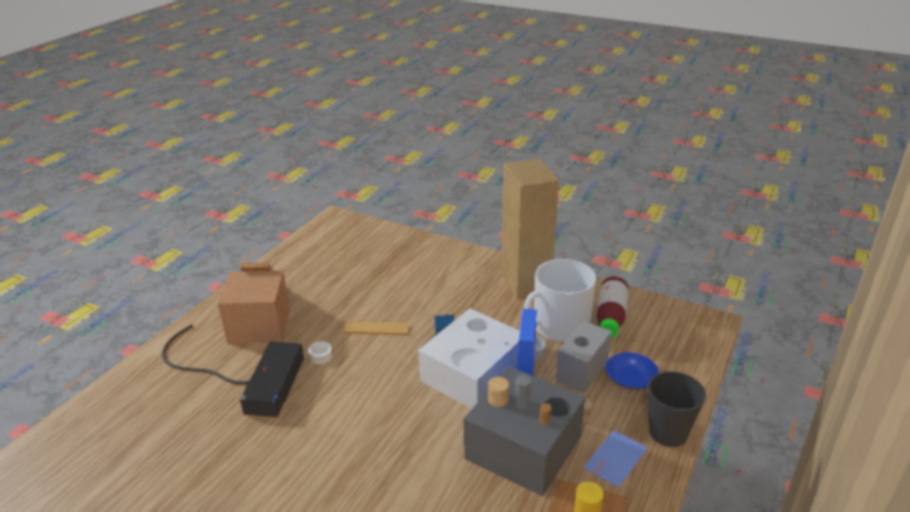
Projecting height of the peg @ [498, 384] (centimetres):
2.9 centimetres
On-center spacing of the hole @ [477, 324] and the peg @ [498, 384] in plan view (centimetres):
18.6 centimetres
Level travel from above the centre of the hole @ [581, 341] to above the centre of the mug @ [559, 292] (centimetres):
12.6 centimetres
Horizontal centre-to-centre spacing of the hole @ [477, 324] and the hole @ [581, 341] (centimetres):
16.7 centimetres
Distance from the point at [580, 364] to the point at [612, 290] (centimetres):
21.2 centimetres
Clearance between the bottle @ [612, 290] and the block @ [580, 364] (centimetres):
4.0 centimetres
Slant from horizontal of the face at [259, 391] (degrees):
0 deg
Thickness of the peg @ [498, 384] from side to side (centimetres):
2.8 centimetres
